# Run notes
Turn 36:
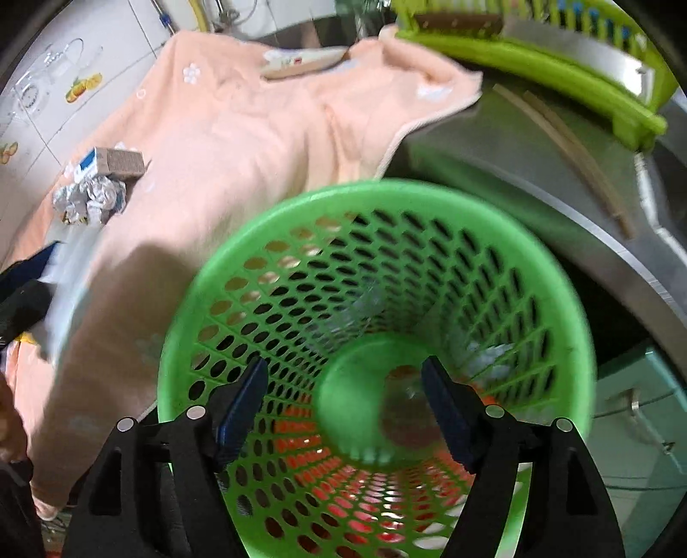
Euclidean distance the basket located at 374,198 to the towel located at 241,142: 0.14 meters
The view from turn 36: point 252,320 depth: 0.23 meters
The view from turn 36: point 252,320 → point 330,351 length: 0.14 meters
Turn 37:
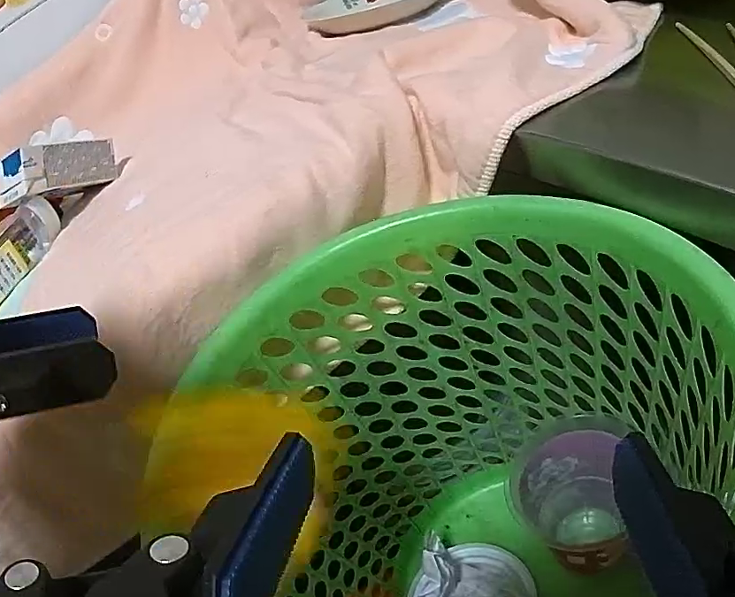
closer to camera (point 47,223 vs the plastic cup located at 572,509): The plastic cup located at 572,509
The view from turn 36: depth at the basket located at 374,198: 0.19 meters
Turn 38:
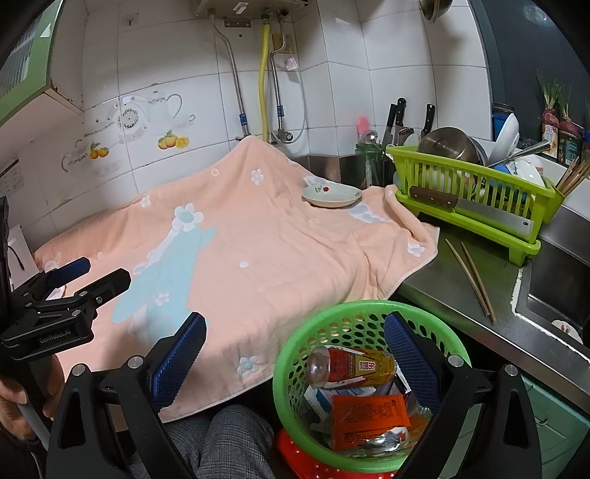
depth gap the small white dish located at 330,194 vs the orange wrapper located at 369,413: 0.50 meters
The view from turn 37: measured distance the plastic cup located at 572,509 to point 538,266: 0.15 meters
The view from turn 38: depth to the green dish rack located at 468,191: 0.37 meters
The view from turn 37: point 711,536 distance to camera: 0.07 meters
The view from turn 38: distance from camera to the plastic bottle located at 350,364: 0.29 meters
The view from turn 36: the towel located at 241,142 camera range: 0.21 meters
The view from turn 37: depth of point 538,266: 0.28 meters
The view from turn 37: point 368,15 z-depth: 0.51 meters
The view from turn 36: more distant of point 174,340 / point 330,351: Point 330,351
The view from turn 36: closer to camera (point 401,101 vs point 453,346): Point 401,101
